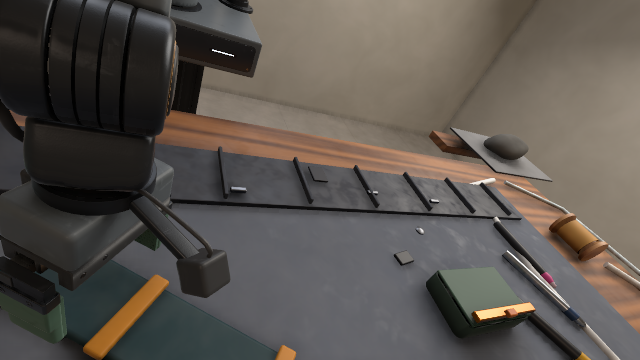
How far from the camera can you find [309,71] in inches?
94.43

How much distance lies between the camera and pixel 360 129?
2.754 m

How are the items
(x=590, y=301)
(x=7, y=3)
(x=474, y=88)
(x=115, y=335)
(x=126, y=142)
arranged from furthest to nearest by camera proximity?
(x=474, y=88) → (x=590, y=301) → (x=115, y=335) → (x=126, y=142) → (x=7, y=3)

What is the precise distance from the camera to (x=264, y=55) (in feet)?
7.265

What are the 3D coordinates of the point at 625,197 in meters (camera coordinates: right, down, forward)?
(1.924, 0.110, 1.990)

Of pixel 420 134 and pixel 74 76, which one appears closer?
pixel 74 76

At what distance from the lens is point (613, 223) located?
79.92 inches

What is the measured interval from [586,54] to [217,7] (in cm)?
265.3

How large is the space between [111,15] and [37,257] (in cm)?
15.7

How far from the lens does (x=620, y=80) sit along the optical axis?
2.063 metres

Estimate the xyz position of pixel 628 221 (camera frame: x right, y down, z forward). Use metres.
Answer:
(1.921, 0.258, 1.968)

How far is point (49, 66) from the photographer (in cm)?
14.1

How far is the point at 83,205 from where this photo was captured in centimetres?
19.0

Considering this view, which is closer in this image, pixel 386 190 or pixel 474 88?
pixel 386 190

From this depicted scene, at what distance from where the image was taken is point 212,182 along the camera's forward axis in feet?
1.543

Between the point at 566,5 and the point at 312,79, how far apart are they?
1.990 metres

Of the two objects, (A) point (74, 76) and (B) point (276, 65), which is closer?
(A) point (74, 76)

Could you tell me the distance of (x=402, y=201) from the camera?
638 mm

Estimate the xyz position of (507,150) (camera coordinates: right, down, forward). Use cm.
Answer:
(65.7, -10.3, 110.7)

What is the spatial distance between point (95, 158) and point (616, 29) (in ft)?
9.901

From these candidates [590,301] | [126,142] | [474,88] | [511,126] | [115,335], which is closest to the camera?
[126,142]

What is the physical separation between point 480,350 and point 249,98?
225.9 cm

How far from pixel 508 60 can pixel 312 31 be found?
1771 mm
